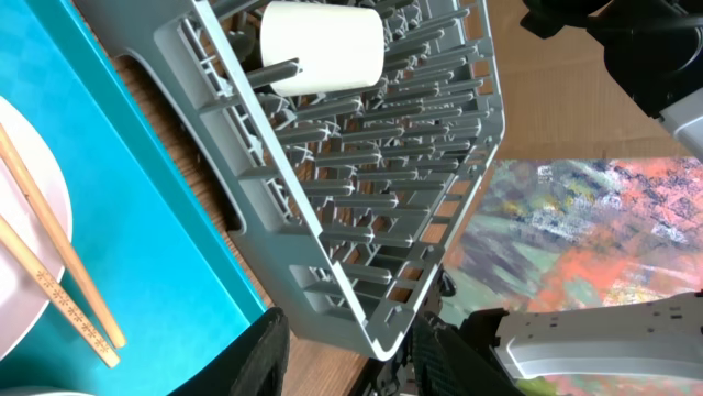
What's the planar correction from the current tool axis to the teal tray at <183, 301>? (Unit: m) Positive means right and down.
-0.132, 0.124
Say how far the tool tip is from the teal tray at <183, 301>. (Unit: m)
0.232
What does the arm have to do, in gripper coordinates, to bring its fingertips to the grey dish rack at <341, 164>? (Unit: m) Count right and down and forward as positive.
-0.012, 0.058, 0.274
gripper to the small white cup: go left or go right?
left
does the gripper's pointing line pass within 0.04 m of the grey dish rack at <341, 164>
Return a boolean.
False
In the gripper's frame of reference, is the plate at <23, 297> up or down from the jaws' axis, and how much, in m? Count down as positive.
0.061
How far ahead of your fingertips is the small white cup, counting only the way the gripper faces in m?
0.218
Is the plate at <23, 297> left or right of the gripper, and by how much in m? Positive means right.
-0.178
